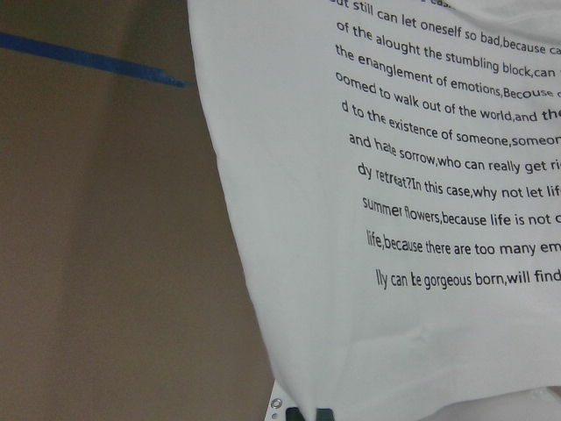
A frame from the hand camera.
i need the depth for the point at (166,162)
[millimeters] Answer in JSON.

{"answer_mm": 323}

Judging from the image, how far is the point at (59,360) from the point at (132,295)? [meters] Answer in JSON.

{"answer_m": 0.069}

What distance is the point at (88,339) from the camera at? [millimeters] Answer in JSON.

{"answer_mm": 303}

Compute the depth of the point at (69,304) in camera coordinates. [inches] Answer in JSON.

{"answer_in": 11.8}

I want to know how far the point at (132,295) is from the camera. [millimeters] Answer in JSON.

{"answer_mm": 311}

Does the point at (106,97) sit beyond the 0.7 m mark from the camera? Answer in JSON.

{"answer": false}

